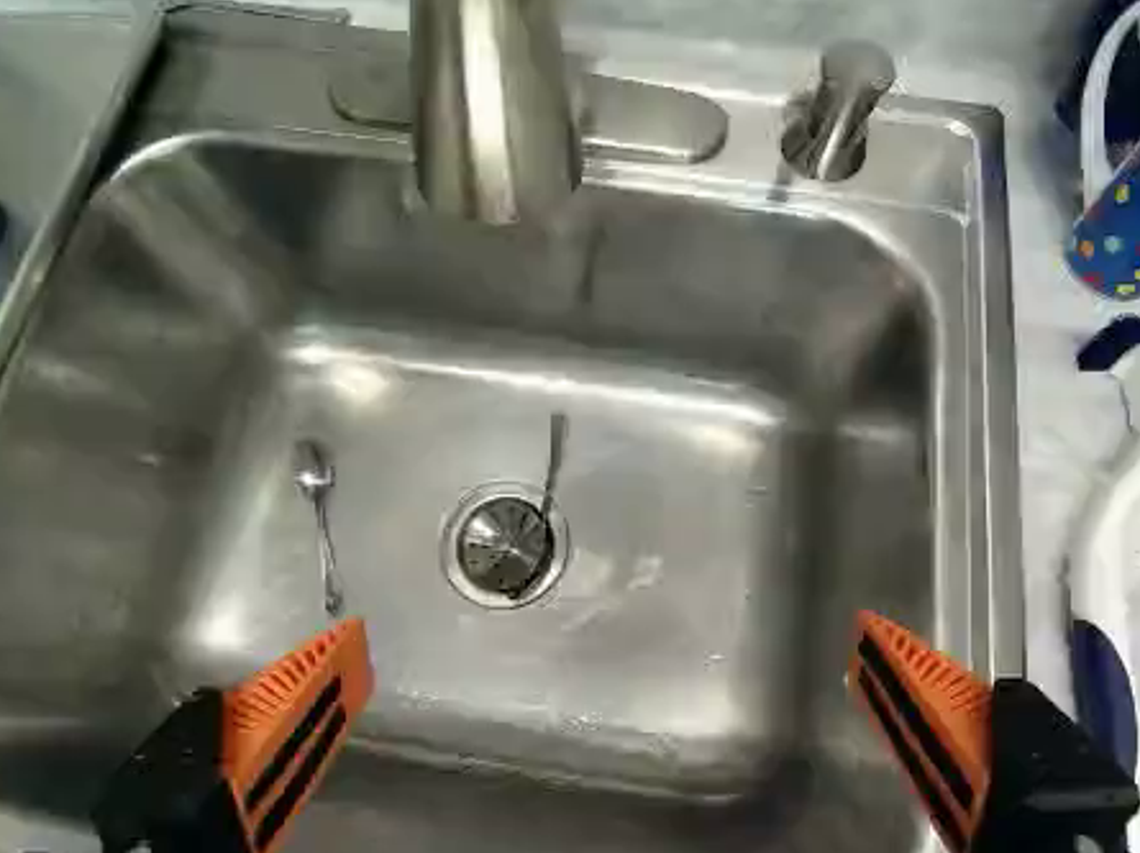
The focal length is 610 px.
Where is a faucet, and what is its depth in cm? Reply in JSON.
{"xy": [498, 147], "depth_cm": 17.2}
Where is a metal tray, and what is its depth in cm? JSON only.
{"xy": [14, 67], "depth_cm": 41.5}
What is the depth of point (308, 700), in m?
0.145
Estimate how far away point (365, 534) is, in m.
0.535
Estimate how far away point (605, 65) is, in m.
0.414
